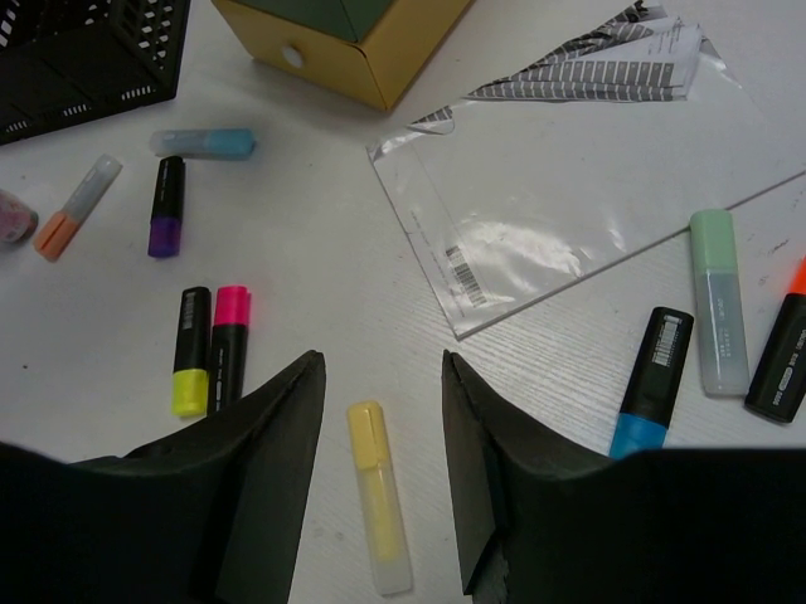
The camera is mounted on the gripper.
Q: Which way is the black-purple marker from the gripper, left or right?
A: left
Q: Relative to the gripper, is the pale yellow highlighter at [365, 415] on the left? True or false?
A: true
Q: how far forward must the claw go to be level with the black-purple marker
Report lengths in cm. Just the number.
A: 28.2
